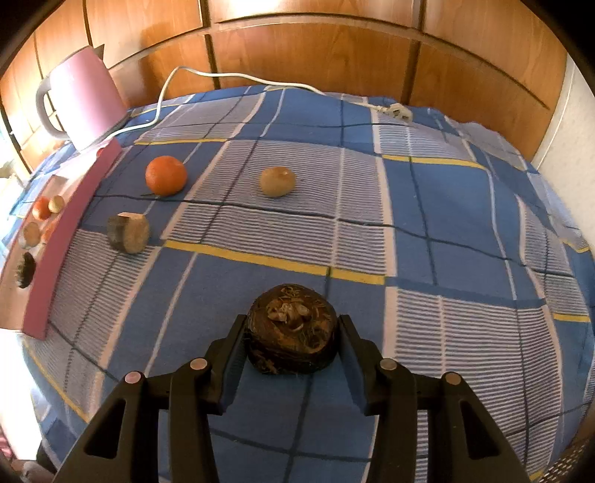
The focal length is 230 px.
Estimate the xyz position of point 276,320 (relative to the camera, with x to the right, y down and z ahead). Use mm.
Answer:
(-7, 28, 100)

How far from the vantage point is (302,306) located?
10.5 centimetres

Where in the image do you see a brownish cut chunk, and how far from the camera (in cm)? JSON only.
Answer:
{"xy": [128, 232], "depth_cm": 13.5}

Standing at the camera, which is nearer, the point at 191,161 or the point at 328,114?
the point at 191,161

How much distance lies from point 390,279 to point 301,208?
0.283 ft

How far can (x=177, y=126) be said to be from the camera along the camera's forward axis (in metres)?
0.277

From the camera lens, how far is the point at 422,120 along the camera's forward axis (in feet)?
0.939

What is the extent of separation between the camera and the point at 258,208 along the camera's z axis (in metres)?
0.178

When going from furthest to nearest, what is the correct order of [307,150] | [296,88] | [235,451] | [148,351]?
1. [296,88]
2. [307,150]
3. [148,351]
4. [235,451]

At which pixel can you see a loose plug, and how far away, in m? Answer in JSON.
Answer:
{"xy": [400, 111], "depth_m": 0.249}

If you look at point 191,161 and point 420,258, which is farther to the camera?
point 191,161

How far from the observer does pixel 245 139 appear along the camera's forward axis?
0.238m

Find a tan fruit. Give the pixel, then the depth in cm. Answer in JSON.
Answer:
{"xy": [277, 181], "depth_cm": 17.1}

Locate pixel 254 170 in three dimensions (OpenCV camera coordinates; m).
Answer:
(-0.036, -0.085, 0.206)

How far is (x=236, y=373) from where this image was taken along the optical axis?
0.272ft

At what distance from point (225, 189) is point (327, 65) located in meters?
0.339

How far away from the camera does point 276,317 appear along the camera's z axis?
101mm

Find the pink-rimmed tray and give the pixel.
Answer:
(67,237)

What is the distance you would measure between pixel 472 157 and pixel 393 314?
0.974ft

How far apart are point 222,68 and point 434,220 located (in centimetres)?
47.6

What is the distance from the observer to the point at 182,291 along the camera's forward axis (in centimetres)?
13.7
